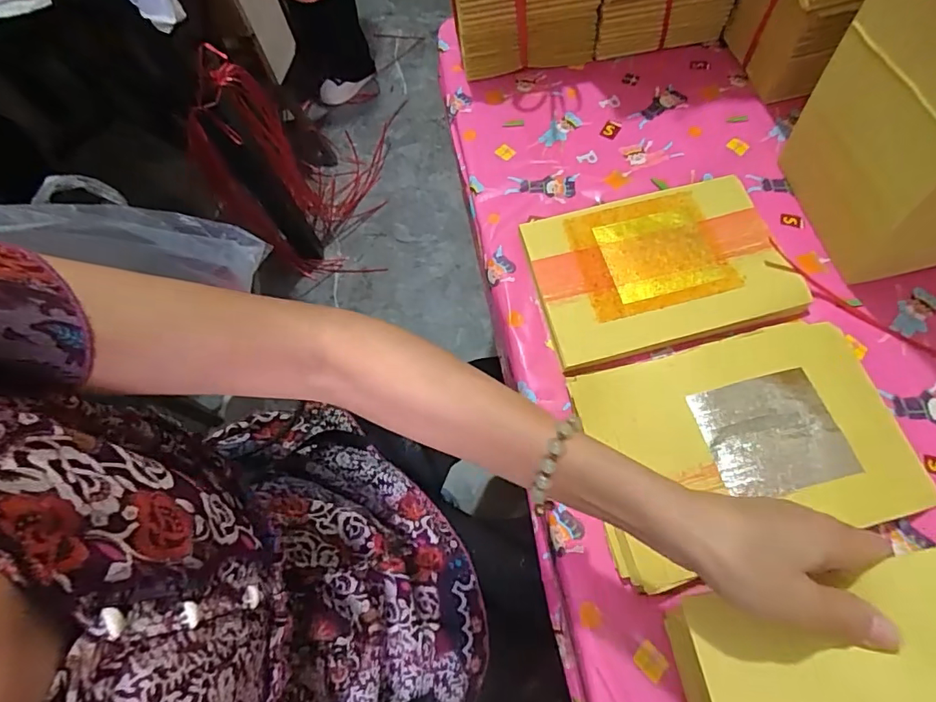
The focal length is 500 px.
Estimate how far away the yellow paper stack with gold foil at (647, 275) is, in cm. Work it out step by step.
Edge pixels: (553, 346), (805, 282)
True size ≈ 24.9 cm
Apparent size = √((805 - 553)² + (346 - 282)²) = 260 px
Depth = focal length · true size / apparent size = 500 · 24.9 / 260 = 47.9 cm
